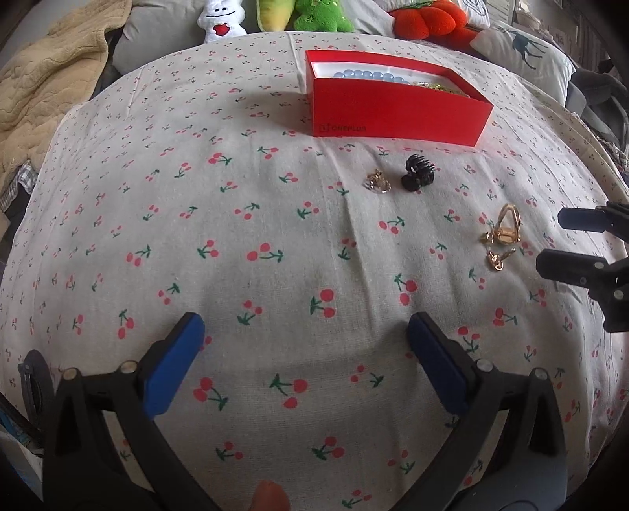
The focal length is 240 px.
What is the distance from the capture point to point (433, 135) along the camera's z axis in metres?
0.188

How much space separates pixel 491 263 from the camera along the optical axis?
0.118 meters

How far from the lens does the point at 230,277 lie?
0.117m

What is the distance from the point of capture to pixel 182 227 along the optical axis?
134 mm

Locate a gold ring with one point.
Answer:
(507, 228)

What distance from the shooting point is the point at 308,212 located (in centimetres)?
13.8

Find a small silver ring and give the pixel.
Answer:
[377,182]

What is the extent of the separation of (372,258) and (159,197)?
0.147m

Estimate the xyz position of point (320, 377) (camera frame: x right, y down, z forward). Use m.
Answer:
(0.007, 0.053, 0.089)

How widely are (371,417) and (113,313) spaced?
14.3cm

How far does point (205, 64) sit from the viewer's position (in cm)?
29.5

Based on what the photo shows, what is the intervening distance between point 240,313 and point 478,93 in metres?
0.288

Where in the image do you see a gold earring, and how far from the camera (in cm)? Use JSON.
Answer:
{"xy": [497, 259], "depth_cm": 11.9}

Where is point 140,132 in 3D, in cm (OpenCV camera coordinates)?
(-19.7, -14.0, 22.0)

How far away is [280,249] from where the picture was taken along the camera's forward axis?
12.5 cm

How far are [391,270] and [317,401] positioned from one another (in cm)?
7.3

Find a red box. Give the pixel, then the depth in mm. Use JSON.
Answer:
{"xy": [397, 112], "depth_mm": 170}

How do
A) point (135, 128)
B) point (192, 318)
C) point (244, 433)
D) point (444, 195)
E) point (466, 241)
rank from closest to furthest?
point (244, 433)
point (192, 318)
point (466, 241)
point (444, 195)
point (135, 128)

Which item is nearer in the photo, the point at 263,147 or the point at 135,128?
the point at 263,147

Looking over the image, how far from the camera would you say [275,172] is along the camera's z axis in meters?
0.156

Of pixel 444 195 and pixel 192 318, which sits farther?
pixel 444 195
